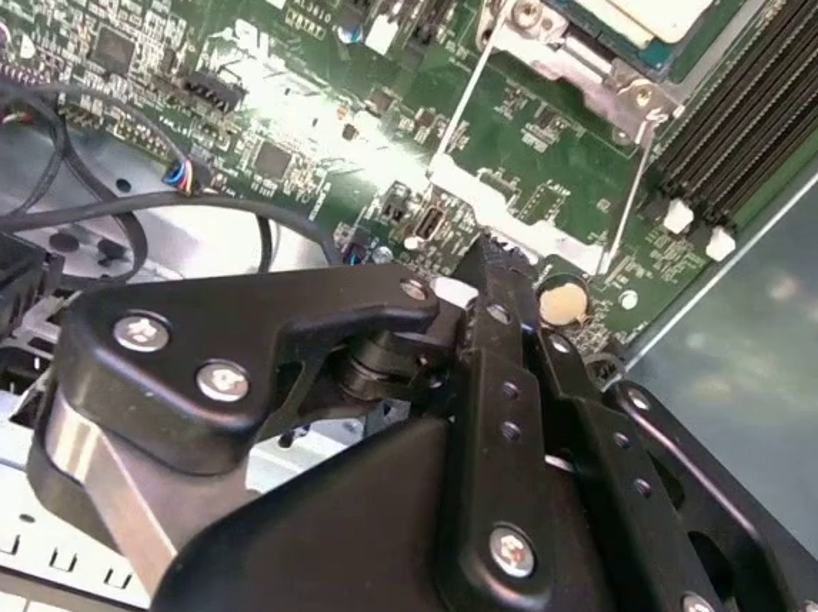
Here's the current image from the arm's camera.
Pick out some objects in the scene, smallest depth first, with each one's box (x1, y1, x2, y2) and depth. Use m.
black cable: [0, 80, 188, 163]; 0.186 m
black cable: [0, 90, 66, 214]; 0.187 m
black cable: [63, 124, 148, 290]; 0.205 m
black cable: [257, 215, 274, 274]; 0.218 m

